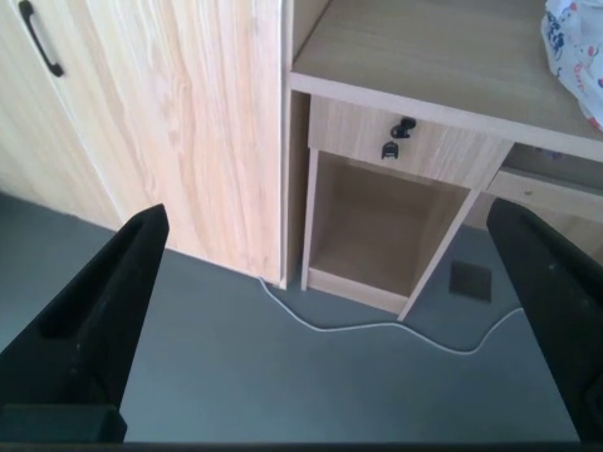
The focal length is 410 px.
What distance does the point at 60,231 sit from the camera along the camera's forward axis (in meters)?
1.223

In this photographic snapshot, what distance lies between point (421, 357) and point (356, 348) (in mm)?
169

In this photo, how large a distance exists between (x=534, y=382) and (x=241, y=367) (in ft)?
2.435

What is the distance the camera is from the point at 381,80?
571 millimetres

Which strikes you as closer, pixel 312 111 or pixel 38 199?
pixel 312 111

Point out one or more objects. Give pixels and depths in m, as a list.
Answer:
- grey floor [263, 377]: 1.001 m
- open cubby [376, 232]: 1.114 m

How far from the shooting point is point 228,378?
99.2 centimetres

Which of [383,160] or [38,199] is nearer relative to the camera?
[383,160]

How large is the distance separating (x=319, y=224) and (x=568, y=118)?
534mm

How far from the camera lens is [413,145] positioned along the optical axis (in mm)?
622

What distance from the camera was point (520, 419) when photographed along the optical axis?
0.985 meters

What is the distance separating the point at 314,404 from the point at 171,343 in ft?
1.292

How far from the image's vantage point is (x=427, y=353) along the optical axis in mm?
1067

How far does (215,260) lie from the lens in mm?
1070

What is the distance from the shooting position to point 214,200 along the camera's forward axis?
86.2cm

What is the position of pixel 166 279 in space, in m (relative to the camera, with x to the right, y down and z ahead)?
(-0.386, 0.154, 1.140)

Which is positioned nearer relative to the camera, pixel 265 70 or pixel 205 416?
pixel 265 70

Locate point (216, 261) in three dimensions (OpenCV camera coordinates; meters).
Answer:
(-0.226, 0.097, 1.067)
